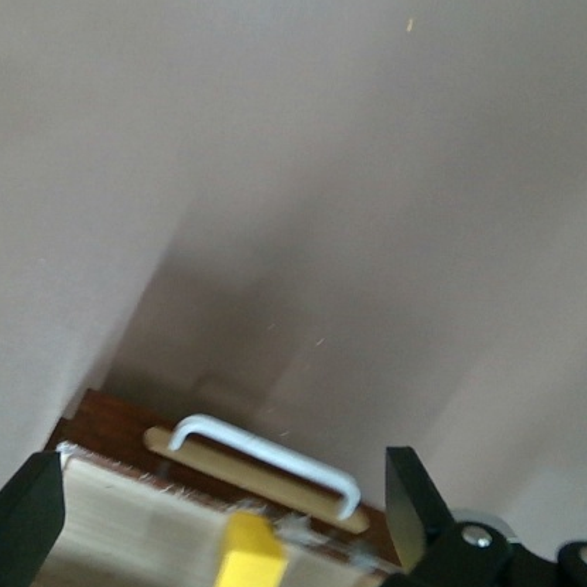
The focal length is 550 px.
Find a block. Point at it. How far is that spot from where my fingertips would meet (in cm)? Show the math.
Where the fingertips would meet: pixel (226, 458), depth: about 16.4 cm
Block: pixel (246, 562), depth: about 45.0 cm
Forward = object depth - fingertip depth = 45.0 - 16.4 = 28.6 cm
Right of the fingertips: about -0.2 cm
Down from the fingertips: about 19.1 cm
Distance = sqrt(forward^2 + right^2 + down^2) = sqrt(28.6^2 + (-0.2)^2 + 19.1^2) = 34.4 cm
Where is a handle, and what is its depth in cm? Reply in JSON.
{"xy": [268, 453], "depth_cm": 45.0}
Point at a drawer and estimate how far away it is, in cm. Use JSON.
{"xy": [132, 526], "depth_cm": 49.8}
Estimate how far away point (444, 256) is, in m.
0.55
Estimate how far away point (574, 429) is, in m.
0.63
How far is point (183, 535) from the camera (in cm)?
50.3
